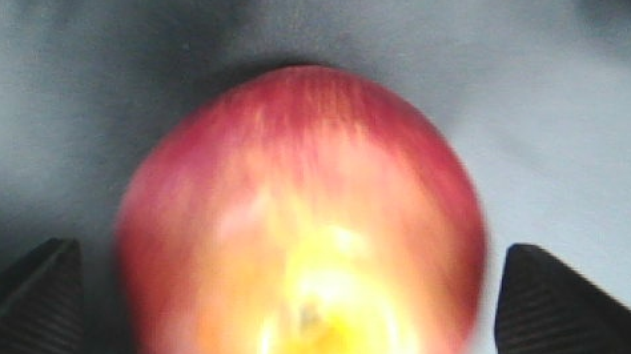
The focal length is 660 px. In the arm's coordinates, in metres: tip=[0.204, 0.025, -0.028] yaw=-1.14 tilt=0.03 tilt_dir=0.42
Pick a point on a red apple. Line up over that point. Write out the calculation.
Red apple: at (301, 238)
Spot straight below the gripper: (297, 286)
Offset right in the picture ≈ 0.000 m
Offset up in the picture ≈ 0.010 m
Picture right, in the arm's axes = (cos(yaw), sin(yaw)) = (cos(-1.14), sin(-1.14)) = (0.418, -0.909)
Picture up, in the arm's axes = (-sin(yaw), cos(yaw)) = (0.909, 0.418)
Move = offset right · picture right + offset up · picture up = 0.000 · (0.418, -0.909) + 0.010 · (0.909, 0.418) = (0.009, 0.004) m
New position = tip + move = (0.204, 0.025) + (0.009, 0.004) = (0.213, 0.029) m
Length of the move = √(0.009² + 0.004²) = 0.010 m
Lined up already (within 0.02 m)? 0.010 < 0.02, so yes
